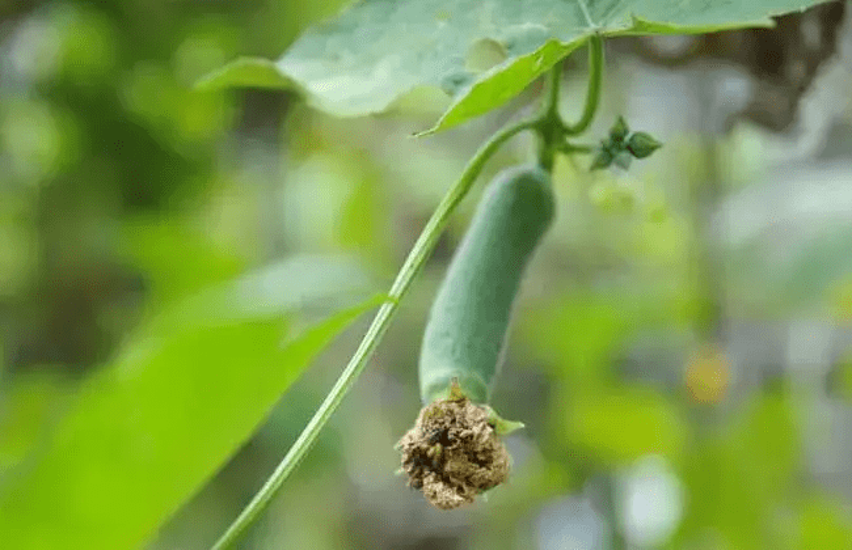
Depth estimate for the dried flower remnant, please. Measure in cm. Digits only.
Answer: 60.7
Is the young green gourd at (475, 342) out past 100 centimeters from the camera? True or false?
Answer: false
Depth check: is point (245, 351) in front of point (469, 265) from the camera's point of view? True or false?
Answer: true
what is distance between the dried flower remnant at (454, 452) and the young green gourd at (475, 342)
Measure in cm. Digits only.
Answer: 3.6
